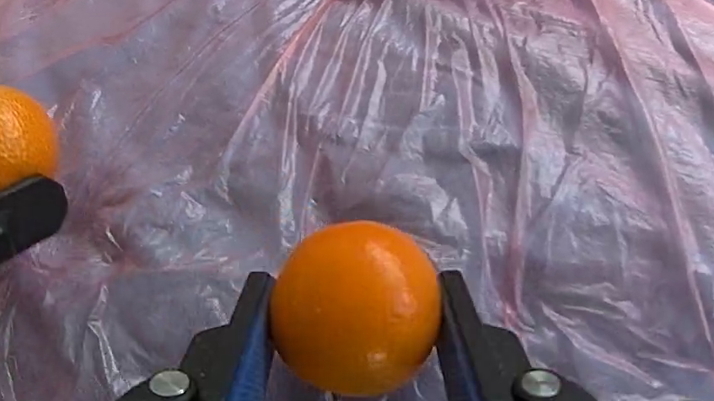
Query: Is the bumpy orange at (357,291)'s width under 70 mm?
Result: yes
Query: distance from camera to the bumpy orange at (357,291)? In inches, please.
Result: 3.7 in
